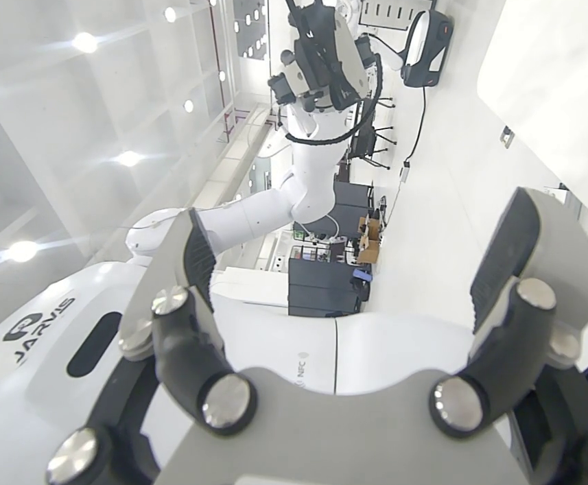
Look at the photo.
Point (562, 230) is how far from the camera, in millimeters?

Its depth is about 72 millimeters.

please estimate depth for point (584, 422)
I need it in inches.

2.4 inches, roughly.

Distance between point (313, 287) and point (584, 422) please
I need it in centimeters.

That's roughly 497.2 centimeters.

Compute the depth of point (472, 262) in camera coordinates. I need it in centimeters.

Approximately 181.4 centimeters.

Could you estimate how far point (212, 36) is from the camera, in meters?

Maybe 6.766 meters.

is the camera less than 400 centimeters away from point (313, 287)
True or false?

False.

